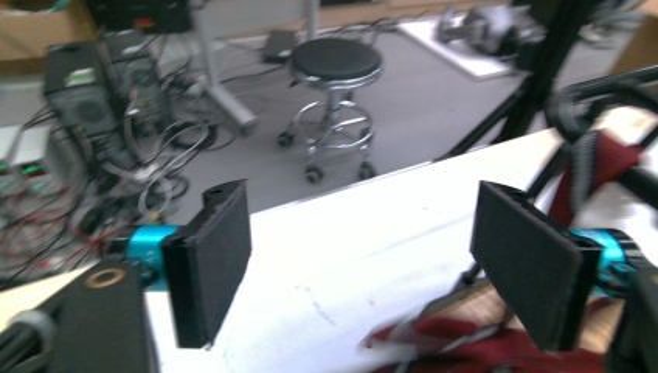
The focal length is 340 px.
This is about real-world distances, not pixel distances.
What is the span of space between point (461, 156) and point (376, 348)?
10.27 inches

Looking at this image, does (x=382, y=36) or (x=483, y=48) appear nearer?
(x=483, y=48)

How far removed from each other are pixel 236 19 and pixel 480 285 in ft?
5.390

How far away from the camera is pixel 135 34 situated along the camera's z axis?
1.391m

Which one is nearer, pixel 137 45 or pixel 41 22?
pixel 137 45

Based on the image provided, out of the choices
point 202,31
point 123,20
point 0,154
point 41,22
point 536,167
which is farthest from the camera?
point 123,20

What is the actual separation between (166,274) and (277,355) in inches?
7.27

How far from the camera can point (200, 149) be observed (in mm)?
1417

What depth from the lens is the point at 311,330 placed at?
0.810 ft

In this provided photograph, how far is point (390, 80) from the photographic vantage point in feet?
6.452

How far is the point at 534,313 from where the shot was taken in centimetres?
7.4

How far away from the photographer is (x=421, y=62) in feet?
7.047

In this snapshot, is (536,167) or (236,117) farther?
(236,117)

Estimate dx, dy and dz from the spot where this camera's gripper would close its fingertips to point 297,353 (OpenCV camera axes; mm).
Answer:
(-32, 109, 121)

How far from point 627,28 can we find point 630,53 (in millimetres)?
1406

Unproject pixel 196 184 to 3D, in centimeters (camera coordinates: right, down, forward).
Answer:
(-50.3, -0.9, 127.3)

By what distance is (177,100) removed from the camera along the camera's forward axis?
5.484ft

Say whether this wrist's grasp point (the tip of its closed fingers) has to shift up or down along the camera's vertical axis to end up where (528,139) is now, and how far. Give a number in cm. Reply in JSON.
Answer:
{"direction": "up", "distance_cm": 7.1}

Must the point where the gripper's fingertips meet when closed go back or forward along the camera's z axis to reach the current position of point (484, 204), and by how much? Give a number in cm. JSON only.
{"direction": "back", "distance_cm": 1.8}

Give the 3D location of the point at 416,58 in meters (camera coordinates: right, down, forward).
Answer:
(0.571, -0.838, 2.196)

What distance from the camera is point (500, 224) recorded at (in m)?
0.088

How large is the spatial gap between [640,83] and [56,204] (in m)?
1.518

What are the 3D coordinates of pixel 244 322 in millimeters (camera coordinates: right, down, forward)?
(-63, 100, 249)

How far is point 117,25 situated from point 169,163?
1.418m

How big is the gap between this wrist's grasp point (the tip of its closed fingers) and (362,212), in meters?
0.223

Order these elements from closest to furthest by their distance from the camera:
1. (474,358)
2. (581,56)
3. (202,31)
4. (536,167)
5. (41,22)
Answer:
(474,358), (536,167), (202,31), (41,22), (581,56)

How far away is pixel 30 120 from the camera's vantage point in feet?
5.134
